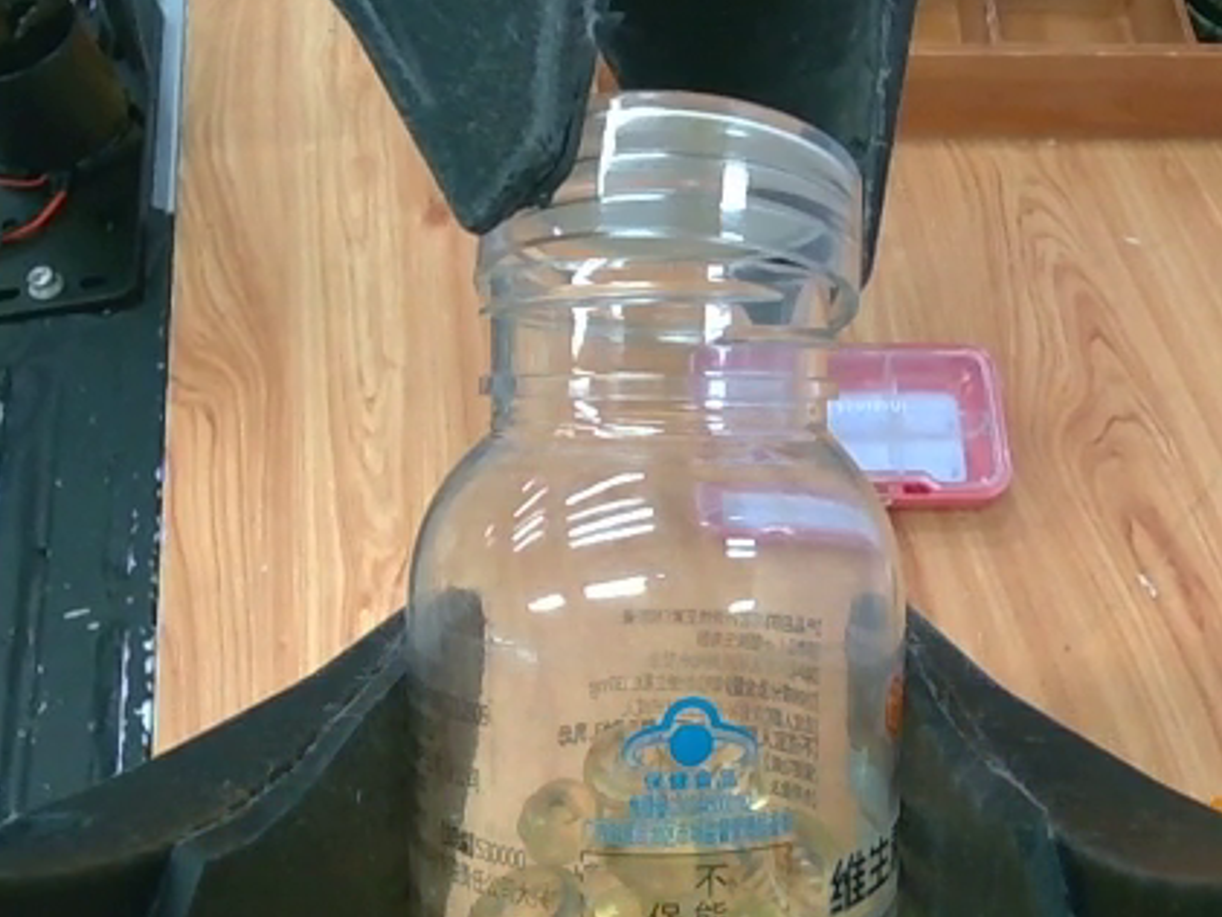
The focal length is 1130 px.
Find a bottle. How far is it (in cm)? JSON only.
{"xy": [654, 596], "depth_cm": 9.5}
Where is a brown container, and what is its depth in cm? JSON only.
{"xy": [1017, 1], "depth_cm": 54.9}
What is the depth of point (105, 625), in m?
0.40
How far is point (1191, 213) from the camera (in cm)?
49.6
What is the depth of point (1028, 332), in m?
0.46
